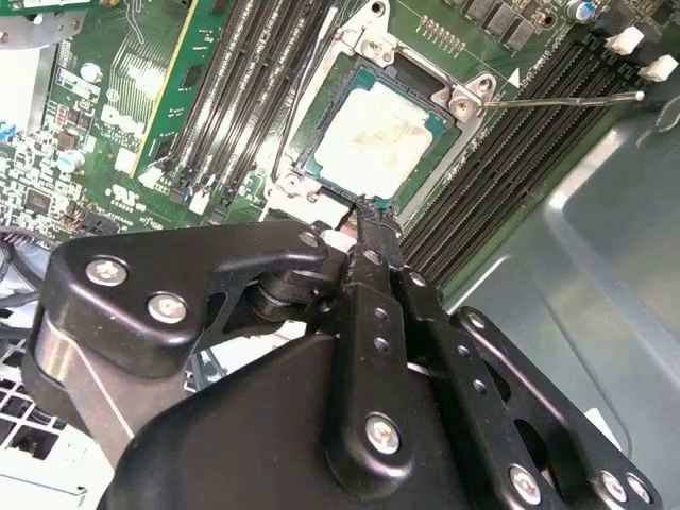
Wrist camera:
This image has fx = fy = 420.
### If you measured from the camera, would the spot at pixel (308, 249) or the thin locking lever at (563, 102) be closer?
The spot at pixel (308, 249)

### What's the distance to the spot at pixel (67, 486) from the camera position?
217 mm

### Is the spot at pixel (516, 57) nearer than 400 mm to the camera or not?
Yes

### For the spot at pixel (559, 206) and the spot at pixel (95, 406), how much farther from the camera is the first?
142 mm

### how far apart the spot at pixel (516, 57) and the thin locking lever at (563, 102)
29 mm

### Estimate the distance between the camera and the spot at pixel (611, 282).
162 mm

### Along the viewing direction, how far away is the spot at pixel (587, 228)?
185 mm

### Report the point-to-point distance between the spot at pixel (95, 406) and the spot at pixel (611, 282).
175 mm

